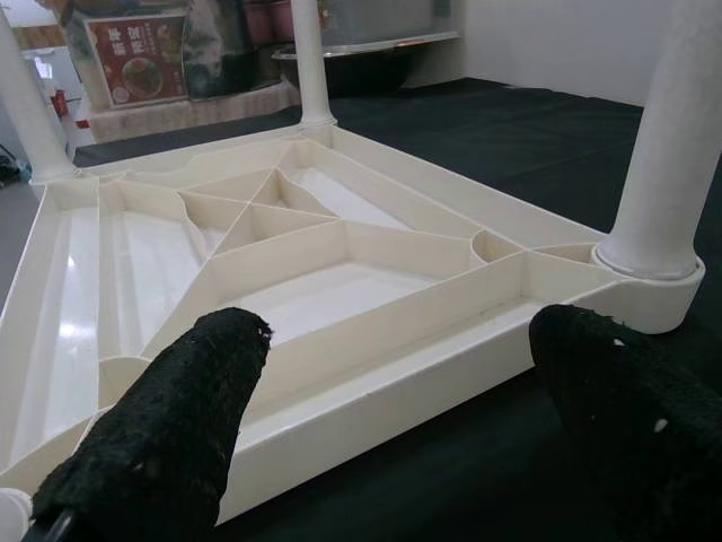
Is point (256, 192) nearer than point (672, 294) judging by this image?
No

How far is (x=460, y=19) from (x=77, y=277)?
0.905m

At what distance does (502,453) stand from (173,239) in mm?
305

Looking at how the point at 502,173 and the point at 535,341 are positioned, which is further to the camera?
the point at 502,173

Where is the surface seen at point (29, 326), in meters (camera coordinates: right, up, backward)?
(-0.196, -0.033, -0.266)

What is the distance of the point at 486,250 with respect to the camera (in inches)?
11.11

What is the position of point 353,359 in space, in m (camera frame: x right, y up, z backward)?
(-0.005, -0.042, -0.217)

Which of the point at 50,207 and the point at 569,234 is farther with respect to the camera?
the point at 50,207

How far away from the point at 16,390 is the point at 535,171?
44.9 cm

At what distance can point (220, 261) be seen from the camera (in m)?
0.287

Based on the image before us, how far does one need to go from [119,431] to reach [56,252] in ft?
1.217

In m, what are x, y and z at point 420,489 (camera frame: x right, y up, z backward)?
(0.021, -0.083, -0.174)

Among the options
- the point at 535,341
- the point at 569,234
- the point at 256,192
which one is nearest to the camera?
the point at 535,341

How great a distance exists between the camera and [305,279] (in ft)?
1.019

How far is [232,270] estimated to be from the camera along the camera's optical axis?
29.1cm

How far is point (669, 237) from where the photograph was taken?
223 mm

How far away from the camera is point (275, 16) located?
1.068m

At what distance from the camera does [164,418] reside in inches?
2.49

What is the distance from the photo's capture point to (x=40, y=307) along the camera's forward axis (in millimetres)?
287

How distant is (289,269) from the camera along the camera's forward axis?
1.010 feet

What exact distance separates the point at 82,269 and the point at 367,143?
30.7 centimetres

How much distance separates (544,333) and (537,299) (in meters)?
0.169

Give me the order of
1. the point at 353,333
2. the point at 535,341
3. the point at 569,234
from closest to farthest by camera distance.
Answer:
the point at 535,341 → the point at 353,333 → the point at 569,234
